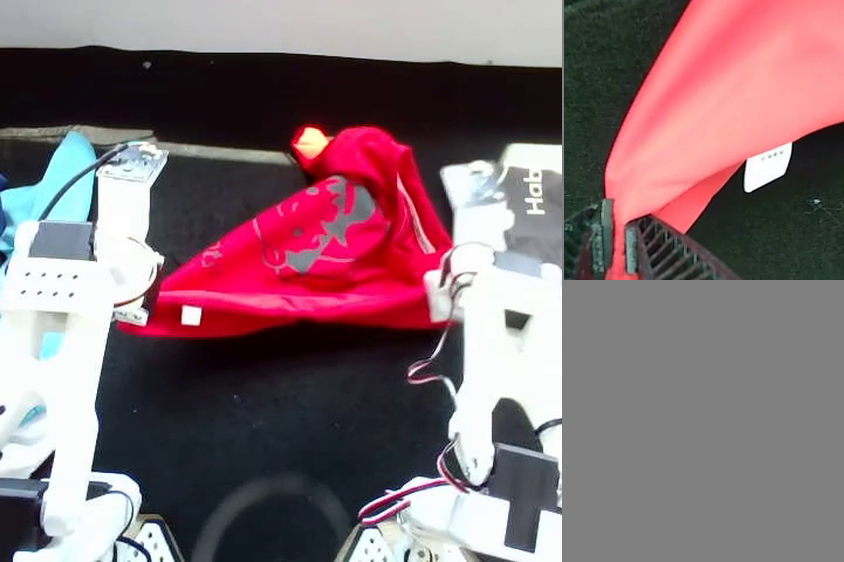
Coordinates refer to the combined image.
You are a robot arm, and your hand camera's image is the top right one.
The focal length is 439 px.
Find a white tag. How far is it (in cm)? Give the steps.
Position in the image: (769, 166)
Edges: (744, 178), (790, 155)
Size in the image = sqrt((790 - 744)**2 + (178 - 155)**2) = 51 px
Real size ~ 2.3 cm
Distance = focal length * real size / size in the image = 439 * 2.3 / 51 = 19.8 cm
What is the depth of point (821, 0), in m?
0.141
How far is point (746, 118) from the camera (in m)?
0.143
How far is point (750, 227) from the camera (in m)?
0.205
